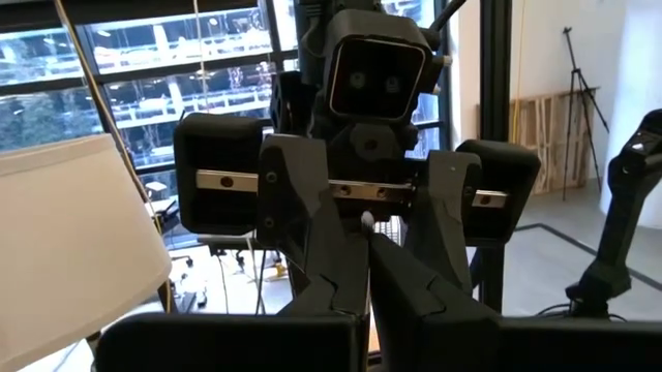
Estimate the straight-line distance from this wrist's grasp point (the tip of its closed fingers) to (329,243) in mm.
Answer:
16

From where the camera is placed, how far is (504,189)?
18.7cm

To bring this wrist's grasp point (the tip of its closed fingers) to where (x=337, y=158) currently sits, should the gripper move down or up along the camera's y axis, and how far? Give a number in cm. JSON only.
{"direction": "up", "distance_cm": 3.5}

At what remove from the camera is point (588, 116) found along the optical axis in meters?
3.264

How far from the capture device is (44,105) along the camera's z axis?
2.797 m

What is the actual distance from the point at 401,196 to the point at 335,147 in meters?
0.044

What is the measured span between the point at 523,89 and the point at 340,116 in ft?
12.005

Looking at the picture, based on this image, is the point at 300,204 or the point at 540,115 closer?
the point at 300,204

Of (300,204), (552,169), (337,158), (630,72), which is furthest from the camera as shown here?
(552,169)

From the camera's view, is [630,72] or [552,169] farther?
[552,169]

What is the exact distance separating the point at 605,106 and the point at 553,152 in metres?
0.610

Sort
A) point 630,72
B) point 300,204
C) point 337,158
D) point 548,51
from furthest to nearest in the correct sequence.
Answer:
point 548,51 > point 630,72 > point 337,158 > point 300,204

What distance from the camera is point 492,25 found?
0.511 meters

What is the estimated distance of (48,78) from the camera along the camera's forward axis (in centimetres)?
274.7

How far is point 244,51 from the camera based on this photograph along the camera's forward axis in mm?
3007

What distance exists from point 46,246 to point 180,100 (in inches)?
120.37

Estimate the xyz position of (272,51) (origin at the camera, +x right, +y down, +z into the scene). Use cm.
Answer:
(-55.9, -125.6, 302.8)

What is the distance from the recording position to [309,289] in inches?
2.65

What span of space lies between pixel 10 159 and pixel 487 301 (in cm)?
74.4

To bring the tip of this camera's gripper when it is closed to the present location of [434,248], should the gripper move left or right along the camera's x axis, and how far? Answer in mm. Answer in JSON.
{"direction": "right", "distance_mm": 31}

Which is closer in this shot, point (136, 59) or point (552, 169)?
point (136, 59)

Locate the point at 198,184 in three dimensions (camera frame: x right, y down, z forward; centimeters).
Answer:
(-6.7, -0.2, 16.5)

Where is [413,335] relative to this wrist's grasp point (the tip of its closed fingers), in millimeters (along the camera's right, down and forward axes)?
(4, 8, -48)

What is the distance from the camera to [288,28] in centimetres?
299.0

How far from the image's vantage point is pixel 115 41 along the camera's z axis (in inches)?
113.57

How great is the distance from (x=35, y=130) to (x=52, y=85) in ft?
1.400

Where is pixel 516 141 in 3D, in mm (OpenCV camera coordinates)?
(1826, -484, 3328)
